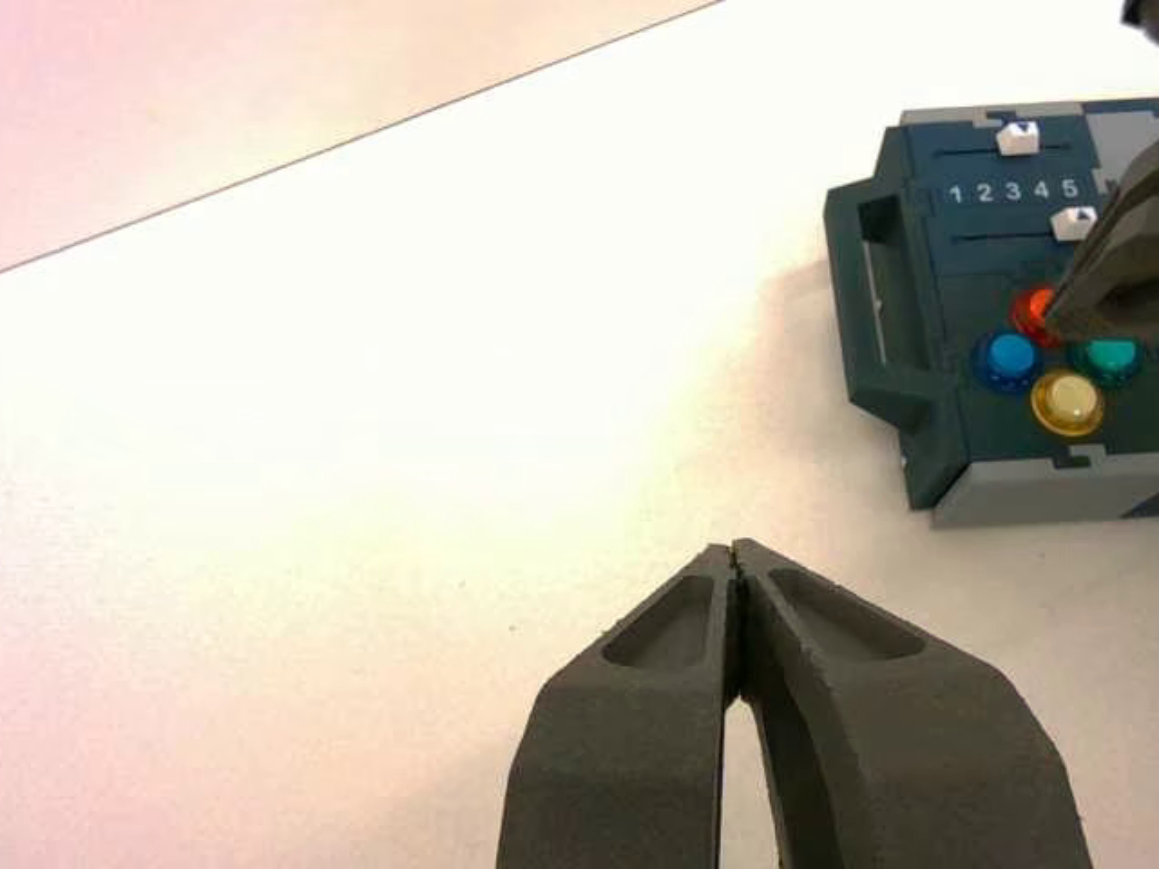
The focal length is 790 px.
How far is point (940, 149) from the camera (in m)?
0.425
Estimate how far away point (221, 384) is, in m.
0.484
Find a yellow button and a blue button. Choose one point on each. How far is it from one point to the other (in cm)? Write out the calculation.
Yellow button: pixel (1063, 397), depth ≈ 35.7 cm
Blue button: pixel (1005, 361), depth ≈ 36.5 cm
Offset in the image plane ≈ 2.9 cm
Depth offset = 36.5 − 35.7 = 0.8 cm
Total distance = √(offset in the image plane² + depth offset²) = √(2.9² + 0.8²) = 3.0 cm
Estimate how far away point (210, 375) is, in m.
0.486
